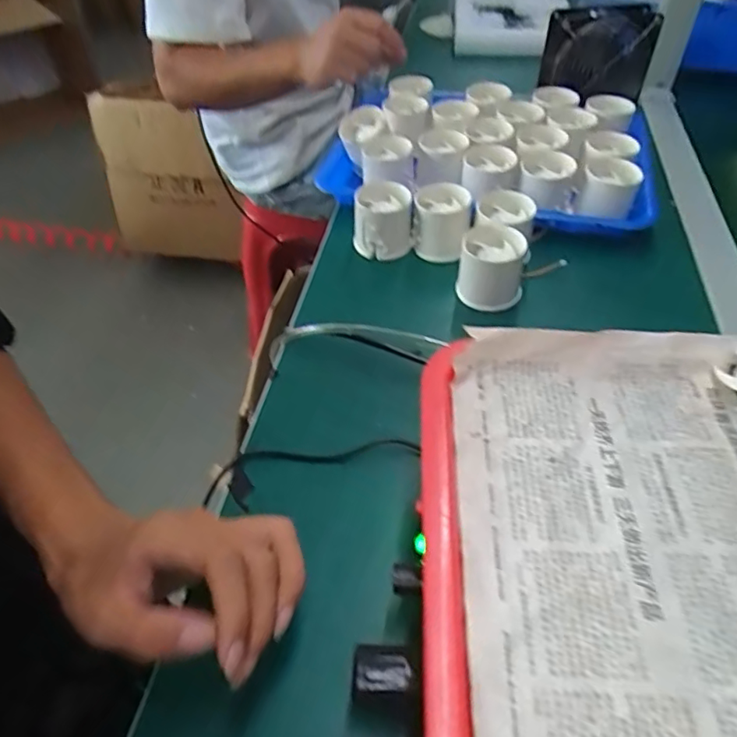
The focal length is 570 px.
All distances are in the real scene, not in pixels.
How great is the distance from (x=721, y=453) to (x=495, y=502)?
0.117 metres

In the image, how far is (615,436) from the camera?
292 mm

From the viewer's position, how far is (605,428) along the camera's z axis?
11.60 inches

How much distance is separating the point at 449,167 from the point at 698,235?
10.73 inches

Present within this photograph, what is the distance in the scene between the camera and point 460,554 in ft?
0.824

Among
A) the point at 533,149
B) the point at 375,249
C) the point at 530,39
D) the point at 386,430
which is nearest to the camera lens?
the point at 386,430

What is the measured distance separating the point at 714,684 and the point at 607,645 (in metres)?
0.038

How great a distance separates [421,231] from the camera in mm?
527

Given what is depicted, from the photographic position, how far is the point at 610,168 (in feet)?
1.807

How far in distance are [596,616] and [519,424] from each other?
99 millimetres

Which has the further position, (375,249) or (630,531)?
(375,249)

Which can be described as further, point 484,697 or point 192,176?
point 192,176

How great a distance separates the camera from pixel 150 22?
0.787 metres

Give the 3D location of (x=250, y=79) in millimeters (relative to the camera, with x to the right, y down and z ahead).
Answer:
(-167, -409, 802)

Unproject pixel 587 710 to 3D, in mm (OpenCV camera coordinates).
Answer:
(81, 127, 210)

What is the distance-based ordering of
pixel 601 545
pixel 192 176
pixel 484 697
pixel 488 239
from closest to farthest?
pixel 484 697, pixel 601 545, pixel 488 239, pixel 192 176

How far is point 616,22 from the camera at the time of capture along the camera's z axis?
0.674 meters

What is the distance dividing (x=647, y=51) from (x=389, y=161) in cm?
35.7

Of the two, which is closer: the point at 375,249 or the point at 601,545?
the point at 601,545

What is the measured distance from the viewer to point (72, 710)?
0.382 metres

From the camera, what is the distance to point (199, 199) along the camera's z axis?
1514 millimetres

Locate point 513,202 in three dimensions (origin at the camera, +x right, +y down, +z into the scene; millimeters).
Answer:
(132, -151, 515)

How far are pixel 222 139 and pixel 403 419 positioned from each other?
83.0cm
